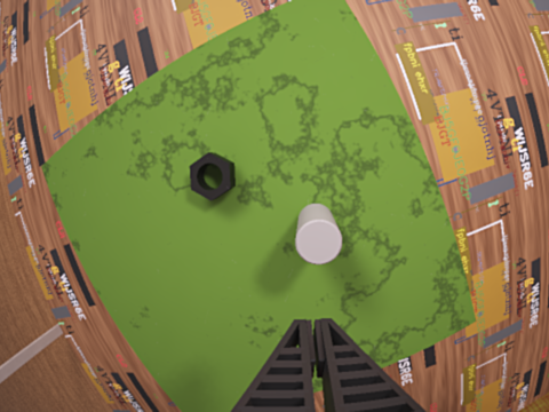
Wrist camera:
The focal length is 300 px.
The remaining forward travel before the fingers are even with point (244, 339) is 0.143 m.
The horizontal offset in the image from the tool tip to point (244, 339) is 0.055 m to the left.
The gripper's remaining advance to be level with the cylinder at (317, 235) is 0.104 m.
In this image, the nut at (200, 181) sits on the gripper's left.
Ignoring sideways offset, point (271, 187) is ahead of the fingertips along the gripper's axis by 0.188 m.
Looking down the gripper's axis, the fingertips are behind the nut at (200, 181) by 0.183 m.
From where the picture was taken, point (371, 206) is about 0.278 m away.
